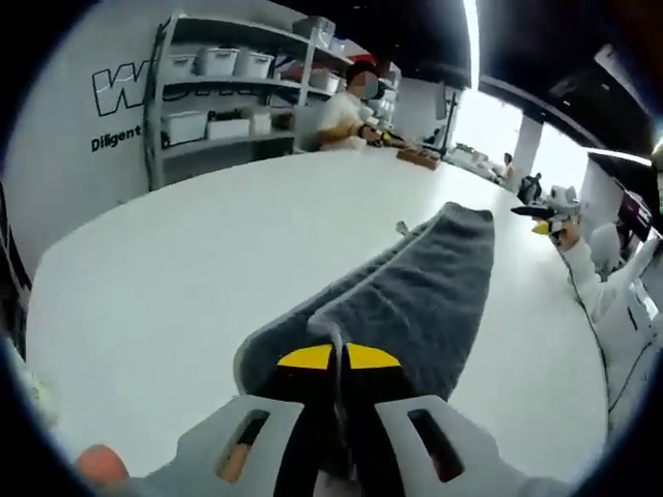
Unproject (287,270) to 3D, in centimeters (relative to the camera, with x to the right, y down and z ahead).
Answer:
(-6.1, 2.8, 27.5)

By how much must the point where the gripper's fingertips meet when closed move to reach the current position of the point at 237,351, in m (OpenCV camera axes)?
(-0.087, 0.044, 0.047)

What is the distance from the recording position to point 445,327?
0.716ft

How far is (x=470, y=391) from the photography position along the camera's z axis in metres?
0.156

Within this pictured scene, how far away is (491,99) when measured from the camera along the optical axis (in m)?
3.613

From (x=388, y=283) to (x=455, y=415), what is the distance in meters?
0.214

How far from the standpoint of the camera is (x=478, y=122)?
4.179m

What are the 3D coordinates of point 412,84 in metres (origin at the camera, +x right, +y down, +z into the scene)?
(2.210, -4.686, 4.703)

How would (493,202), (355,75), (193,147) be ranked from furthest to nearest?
(193,147)
(355,75)
(493,202)

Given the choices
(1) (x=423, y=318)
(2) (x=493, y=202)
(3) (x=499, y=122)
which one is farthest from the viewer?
(3) (x=499, y=122)

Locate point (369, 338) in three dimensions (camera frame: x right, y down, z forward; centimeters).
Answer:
(3.3, 8.6, 19.8)

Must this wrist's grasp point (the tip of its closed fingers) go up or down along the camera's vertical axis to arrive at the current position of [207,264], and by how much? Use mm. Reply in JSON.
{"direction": "up", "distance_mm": 29}

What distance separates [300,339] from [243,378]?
6.7 centimetres

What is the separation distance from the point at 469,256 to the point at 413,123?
634.3 centimetres

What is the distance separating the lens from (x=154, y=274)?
0.722 feet

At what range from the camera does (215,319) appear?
195 millimetres

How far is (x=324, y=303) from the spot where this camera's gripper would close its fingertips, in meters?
0.109

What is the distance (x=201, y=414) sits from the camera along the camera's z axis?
113 millimetres

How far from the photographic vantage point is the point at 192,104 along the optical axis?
4.906 feet

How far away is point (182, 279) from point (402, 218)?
16.73 inches

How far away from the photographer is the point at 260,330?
194mm

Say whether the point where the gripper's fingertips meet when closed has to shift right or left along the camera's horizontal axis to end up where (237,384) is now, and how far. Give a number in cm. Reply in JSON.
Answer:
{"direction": "left", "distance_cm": 7.9}

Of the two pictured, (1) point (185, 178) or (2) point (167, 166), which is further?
(1) point (185, 178)

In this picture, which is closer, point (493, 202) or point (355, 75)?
point (493, 202)

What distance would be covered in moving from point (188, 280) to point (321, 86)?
2.869 metres

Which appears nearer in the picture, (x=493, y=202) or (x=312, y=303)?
(x=312, y=303)

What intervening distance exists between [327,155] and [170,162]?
5.693 ft
